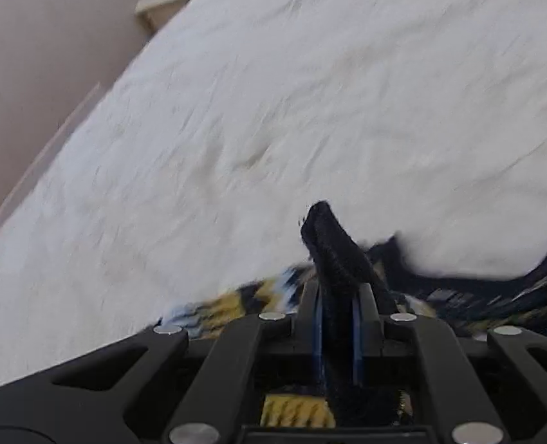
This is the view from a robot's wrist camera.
<question>Compute the depth of point (184, 430) in camera coordinates.</question>
<answer>2.5 in</answer>
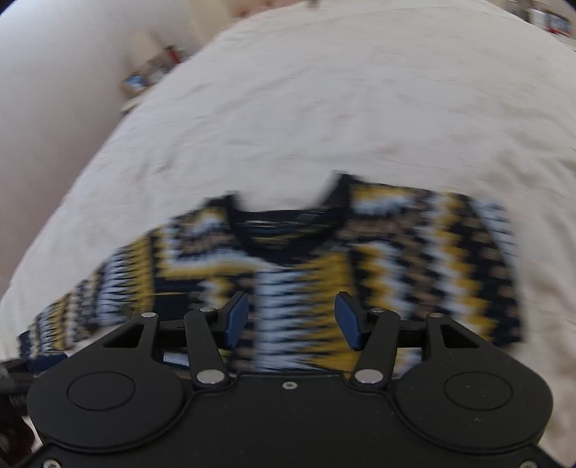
<question>Compute the depth of point (113, 235) in camera coordinates.</question>
<answer>16.6 in</answer>
